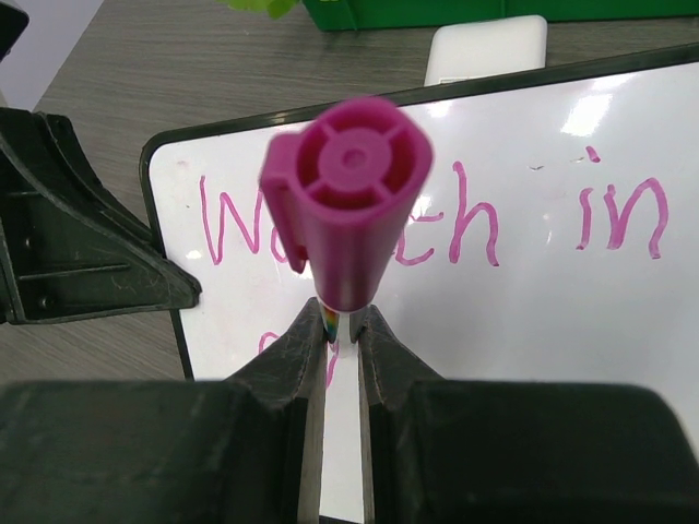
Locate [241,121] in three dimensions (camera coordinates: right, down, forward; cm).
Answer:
(-4.7, -6.0, 18.2)

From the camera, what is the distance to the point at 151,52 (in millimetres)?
482

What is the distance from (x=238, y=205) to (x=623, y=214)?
151 mm

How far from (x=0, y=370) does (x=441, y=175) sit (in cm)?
44.0

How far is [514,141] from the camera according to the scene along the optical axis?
0.149 meters

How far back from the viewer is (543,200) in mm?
151

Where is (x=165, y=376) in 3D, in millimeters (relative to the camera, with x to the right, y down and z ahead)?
(-141, 87, 324)

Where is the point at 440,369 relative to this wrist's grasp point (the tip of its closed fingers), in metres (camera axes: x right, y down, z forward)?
(0.040, 0.027, 0.028)

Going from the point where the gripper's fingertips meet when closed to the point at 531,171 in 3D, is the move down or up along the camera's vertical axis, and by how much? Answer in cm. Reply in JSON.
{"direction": "up", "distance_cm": 5.0}

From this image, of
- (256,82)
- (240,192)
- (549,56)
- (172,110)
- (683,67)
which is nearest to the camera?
(683,67)

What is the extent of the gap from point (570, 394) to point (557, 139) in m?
0.132

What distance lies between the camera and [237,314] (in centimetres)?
21.0

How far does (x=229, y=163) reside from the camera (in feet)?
0.618

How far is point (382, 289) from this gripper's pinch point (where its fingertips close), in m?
0.035

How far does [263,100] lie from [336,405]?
298mm

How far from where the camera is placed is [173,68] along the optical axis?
45.8cm

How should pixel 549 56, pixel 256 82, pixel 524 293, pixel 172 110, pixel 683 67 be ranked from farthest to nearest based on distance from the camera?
pixel 172 110 → pixel 256 82 → pixel 549 56 → pixel 524 293 → pixel 683 67

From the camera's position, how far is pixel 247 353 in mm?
214

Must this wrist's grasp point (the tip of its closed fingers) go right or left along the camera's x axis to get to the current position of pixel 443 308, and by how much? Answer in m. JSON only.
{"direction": "right", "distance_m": 0.040}

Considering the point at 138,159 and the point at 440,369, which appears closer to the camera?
the point at 440,369

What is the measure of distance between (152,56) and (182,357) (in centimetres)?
40.1

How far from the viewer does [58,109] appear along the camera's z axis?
0.509m

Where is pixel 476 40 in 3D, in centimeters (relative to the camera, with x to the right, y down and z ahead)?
(8.1, -14.3, 27.5)

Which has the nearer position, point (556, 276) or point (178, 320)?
point (556, 276)

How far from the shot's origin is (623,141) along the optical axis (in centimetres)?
13.8

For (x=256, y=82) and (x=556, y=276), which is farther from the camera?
(x=256, y=82)

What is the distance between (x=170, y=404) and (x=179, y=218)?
0.188 meters
